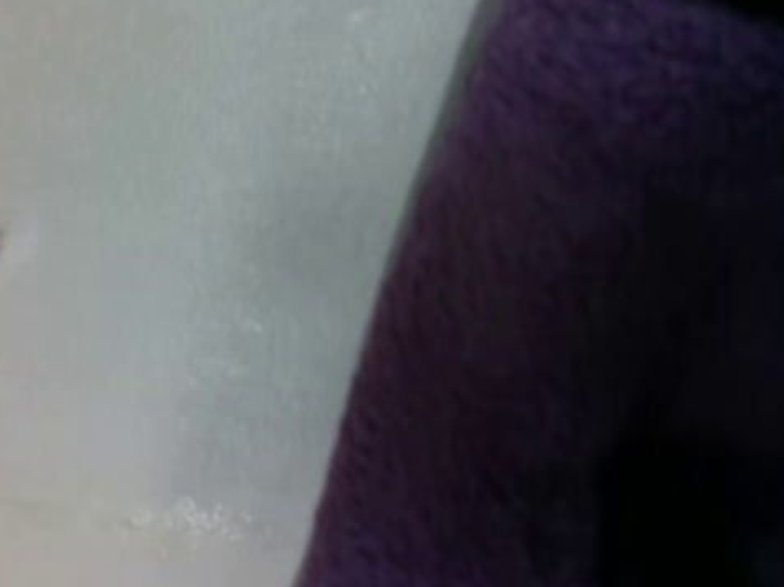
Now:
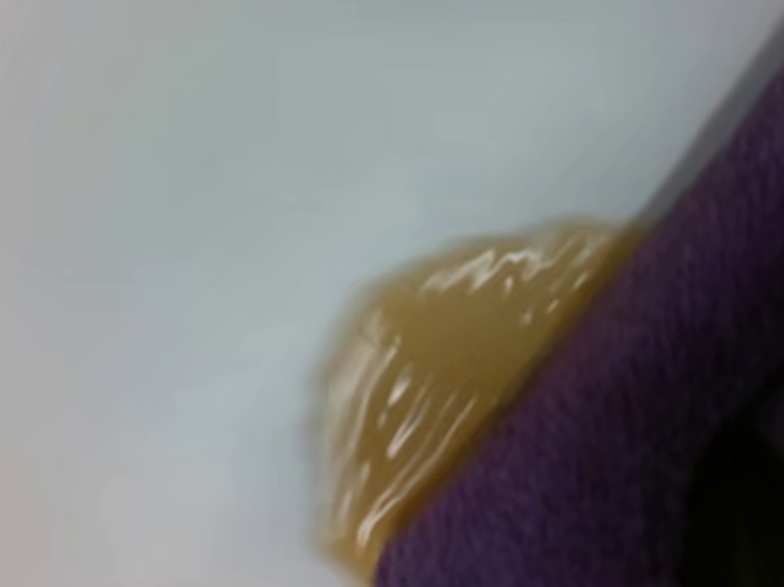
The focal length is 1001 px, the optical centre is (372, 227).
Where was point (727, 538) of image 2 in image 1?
on the gripper
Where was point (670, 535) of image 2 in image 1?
on the gripper
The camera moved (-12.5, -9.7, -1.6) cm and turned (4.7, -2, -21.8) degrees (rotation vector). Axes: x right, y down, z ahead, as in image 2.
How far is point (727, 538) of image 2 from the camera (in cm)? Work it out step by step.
Match in image 1: it moves with the camera, so can't triangulate
Depth ≈ 9.7 cm
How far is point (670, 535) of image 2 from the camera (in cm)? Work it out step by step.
Match in image 1: it moves with the camera, so can't triangulate
Depth ≈ 11.4 cm
